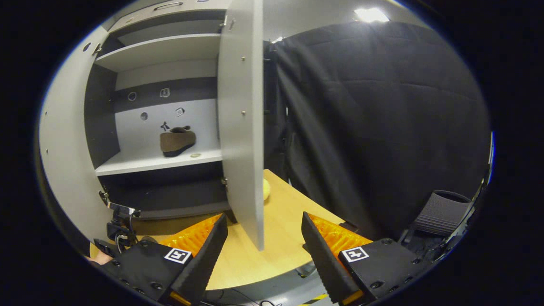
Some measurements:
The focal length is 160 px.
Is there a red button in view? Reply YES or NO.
NO.
Relative to the camera, is the point at (377, 118) nearer than the point at (196, 202)? Reply YES or NO.
NO.
I want to know how far the white shelf at (157, 161) is from the camera. Give it in m.
0.385
What distance is the point at (244, 82) from the camera at? Give it in m.
0.193
